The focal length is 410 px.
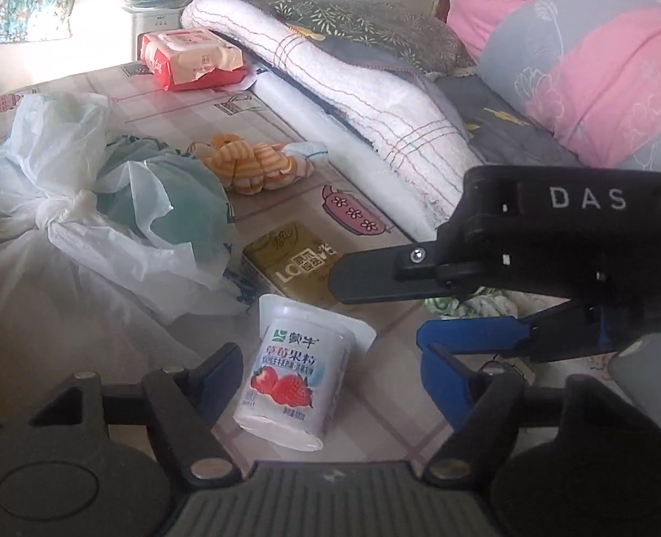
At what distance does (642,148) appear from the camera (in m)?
0.394

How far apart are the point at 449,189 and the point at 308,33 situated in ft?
1.006

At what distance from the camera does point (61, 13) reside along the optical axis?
1201 mm

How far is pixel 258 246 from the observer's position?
27.1 centimetres

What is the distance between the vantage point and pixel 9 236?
16.4 centimetres

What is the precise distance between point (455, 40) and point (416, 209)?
24.17 inches

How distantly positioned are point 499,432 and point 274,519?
1.85 inches

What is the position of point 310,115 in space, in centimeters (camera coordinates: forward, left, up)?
(45.2, 2.3, 17.9)

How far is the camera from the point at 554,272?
95 mm

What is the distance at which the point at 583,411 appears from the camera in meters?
0.075

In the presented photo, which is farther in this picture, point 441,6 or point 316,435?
point 441,6

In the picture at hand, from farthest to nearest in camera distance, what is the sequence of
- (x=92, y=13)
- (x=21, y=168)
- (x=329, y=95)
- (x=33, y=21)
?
(x=92, y=13) > (x=33, y=21) > (x=329, y=95) > (x=21, y=168)

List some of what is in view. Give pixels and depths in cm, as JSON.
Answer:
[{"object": "strawberry yogurt cup", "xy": [293, 375], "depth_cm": 18.5}]

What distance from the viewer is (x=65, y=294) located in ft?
0.552

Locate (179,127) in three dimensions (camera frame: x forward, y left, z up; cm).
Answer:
(41.8, 17.2, 15.9)

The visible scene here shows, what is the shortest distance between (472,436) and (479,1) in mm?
872

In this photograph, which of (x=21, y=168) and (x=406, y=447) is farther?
(x=406, y=447)

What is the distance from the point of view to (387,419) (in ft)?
0.755
